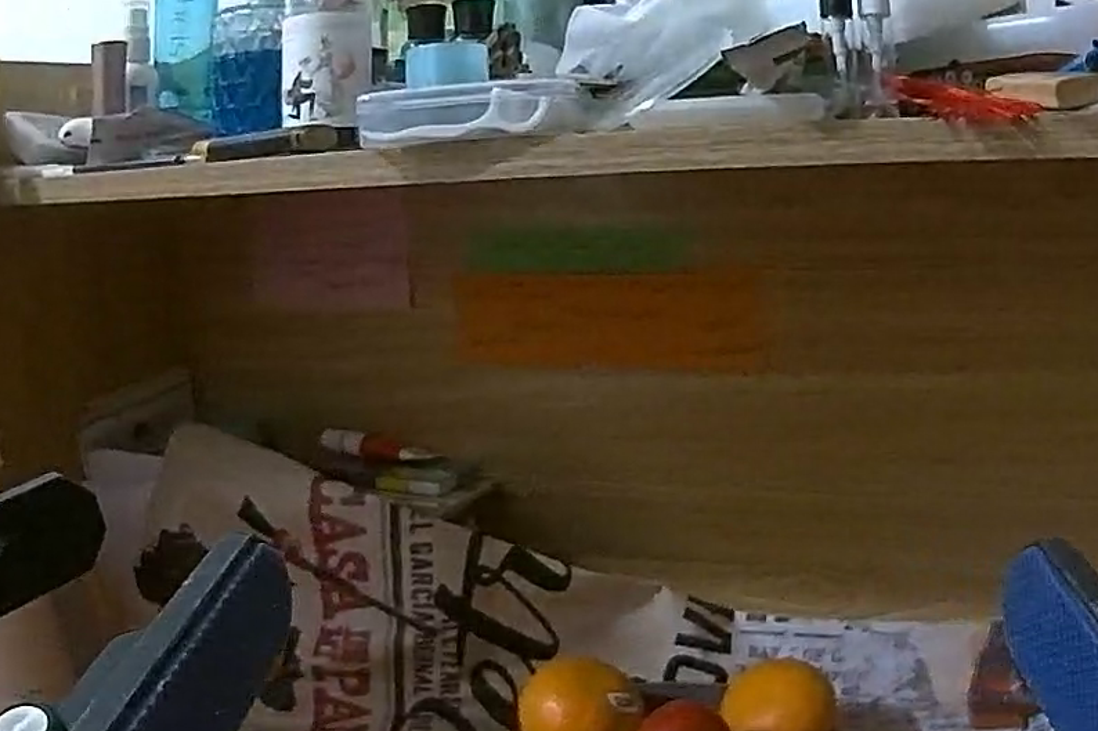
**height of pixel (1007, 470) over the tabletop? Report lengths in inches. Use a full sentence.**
Relative to the tabletop, the height of pixel (1007, 470) is 5.6 inches.

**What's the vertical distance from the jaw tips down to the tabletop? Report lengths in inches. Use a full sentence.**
To bring its tips level with the tabletop, the hand must descend 10.3 inches.

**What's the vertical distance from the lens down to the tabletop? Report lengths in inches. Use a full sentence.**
The lens's height over the tabletop is 12.5 inches.

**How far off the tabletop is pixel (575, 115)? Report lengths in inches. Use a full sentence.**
Measured up from the tabletop, pixel (575, 115) is at 13.5 inches.

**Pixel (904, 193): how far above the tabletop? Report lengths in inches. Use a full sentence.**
Measured up from the tabletop, pixel (904, 193) is at 12.2 inches.

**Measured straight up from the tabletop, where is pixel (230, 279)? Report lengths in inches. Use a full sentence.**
Measured up from the tabletop, pixel (230, 279) is at 10.1 inches.

